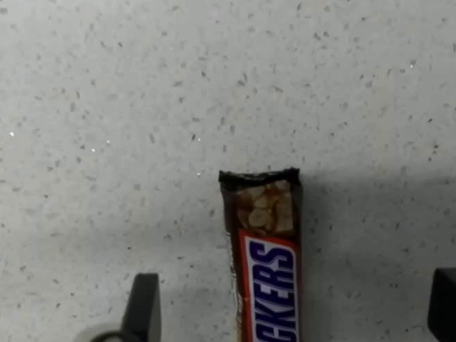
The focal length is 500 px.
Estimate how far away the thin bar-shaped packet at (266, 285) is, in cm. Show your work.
Real size: about 2.8 cm
Edge pixels: (235, 289), (301, 282)
Size in the image = sqrt((301 - 235)^2 + (289 - 282)^2) = 66 px
Depth = focal length * real size / size in the image = 500 * 2.8 / 66 = 21.2 cm
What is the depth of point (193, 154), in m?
0.217
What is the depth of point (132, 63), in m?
0.206
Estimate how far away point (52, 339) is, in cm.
24.1
